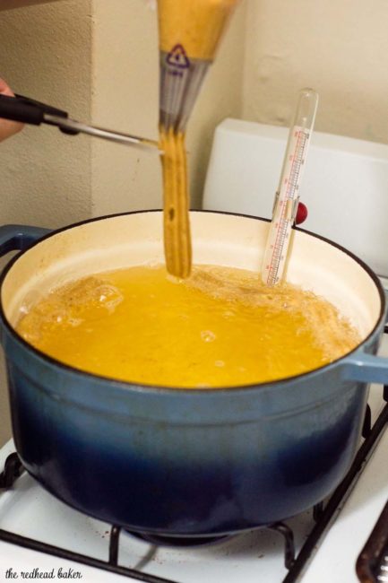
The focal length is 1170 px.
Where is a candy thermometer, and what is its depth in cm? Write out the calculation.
Position in the image: (288, 187)
Endpoints: (269, 284), (310, 89)
Apparent span = sqrt((310 - 269)^2 + (284 - 89)^2) = 199 px
Actual span ≈ 14.5 cm
Distance from the camera = focal length * actual span / apparent span = 1170 * 14.5 / 199 = 85.3 cm
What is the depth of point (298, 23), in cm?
104.2
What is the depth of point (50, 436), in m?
0.703
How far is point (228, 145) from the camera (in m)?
1.019
